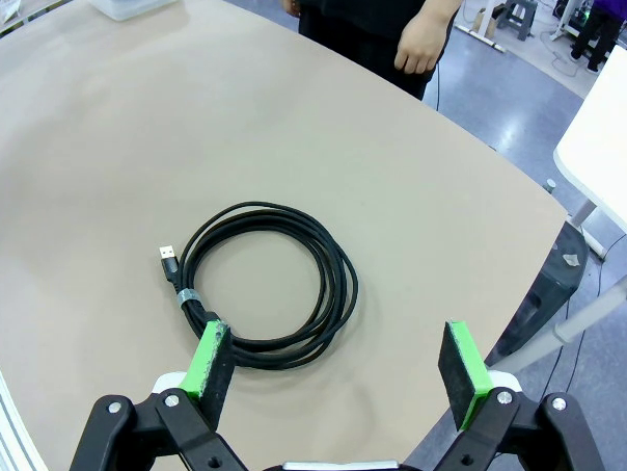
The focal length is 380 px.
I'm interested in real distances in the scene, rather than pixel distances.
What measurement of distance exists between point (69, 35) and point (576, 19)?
444.4 centimetres

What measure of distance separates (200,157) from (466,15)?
3461 mm

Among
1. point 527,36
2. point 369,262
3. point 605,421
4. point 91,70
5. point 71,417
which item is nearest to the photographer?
point 71,417

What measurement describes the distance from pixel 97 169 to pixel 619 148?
2.771 feet

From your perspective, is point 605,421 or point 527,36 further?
point 527,36

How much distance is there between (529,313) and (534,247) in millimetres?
828

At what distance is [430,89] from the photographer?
205.9 cm

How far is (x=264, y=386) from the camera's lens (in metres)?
0.274

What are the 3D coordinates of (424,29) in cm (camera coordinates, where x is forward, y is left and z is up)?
(57.4, -19.3, 36.4)

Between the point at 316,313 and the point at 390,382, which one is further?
the point at 316,313

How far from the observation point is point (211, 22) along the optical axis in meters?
0.607

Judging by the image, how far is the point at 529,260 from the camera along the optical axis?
1.178ft

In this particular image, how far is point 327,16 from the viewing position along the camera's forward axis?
734 mm

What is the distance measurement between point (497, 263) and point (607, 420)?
52.75 inches

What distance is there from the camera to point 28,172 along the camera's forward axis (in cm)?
38.1

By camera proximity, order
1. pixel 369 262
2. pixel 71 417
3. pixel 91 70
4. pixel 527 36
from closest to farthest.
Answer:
pixel 71 417 → pixel 369 262 → pixel 91 70 → pixel 527 36

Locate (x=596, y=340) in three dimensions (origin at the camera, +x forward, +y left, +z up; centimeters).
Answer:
(119.7, -117.1, -42.9)

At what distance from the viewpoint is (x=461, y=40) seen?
2539 mm

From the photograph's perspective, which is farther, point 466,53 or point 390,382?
point 466,53

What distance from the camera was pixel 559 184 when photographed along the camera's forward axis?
1.696m

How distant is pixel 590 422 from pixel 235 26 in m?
1.647

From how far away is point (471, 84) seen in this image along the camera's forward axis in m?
2.150

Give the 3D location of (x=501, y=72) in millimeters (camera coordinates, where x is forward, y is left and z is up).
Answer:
(2316, -1363, 1196)
